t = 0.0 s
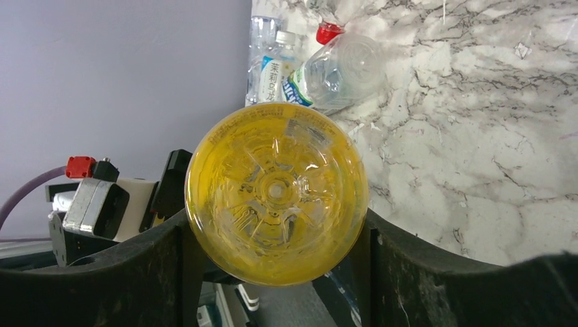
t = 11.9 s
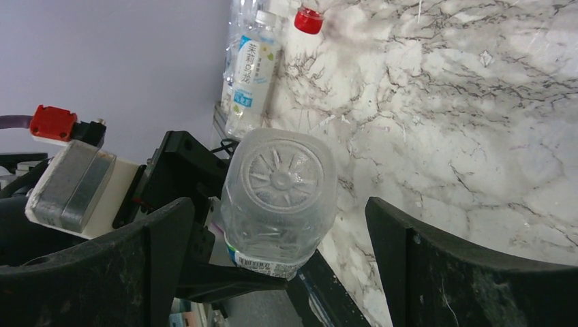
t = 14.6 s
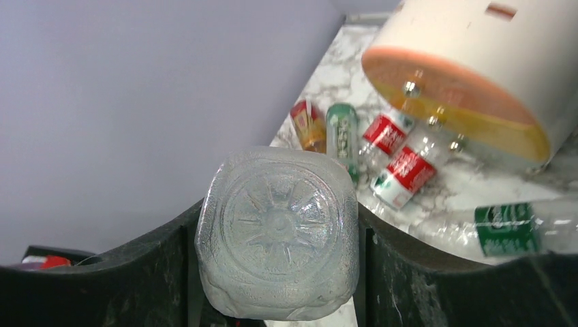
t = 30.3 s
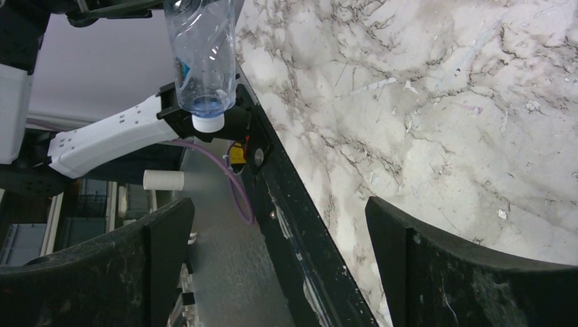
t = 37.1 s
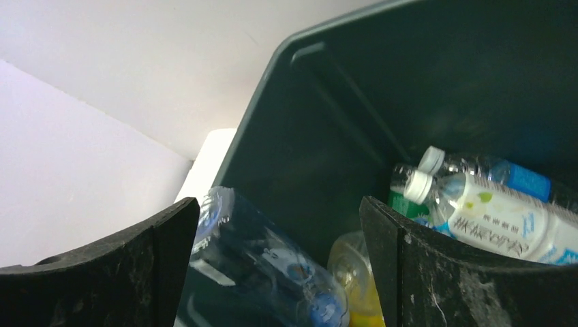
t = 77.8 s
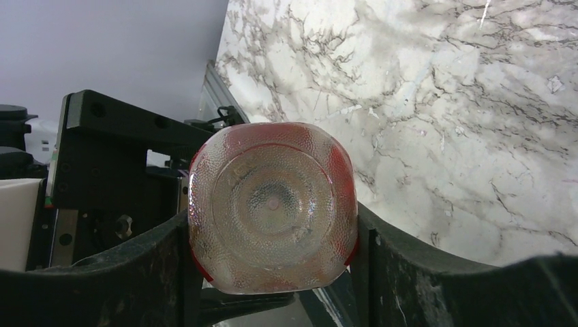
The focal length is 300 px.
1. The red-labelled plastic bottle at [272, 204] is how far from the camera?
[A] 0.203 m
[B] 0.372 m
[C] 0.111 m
C
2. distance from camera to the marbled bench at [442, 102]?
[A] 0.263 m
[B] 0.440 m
A
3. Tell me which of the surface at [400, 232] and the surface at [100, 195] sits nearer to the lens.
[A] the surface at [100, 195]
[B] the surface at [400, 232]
B
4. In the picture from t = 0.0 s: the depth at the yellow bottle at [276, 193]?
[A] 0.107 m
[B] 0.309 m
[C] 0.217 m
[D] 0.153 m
A
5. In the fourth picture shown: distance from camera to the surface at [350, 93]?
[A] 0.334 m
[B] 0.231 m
A
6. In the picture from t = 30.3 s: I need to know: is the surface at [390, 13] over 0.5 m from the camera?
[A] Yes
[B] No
B
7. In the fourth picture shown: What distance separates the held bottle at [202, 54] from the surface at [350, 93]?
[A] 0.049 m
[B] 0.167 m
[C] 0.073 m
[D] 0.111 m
B
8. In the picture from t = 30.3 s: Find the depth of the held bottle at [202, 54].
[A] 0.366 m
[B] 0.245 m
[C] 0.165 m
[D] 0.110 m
B
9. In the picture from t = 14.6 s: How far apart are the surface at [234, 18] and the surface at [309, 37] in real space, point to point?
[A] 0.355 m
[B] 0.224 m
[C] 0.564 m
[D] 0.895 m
B
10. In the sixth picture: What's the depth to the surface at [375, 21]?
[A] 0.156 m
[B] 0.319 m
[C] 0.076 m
B
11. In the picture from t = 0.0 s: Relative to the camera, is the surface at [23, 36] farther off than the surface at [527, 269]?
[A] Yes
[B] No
A
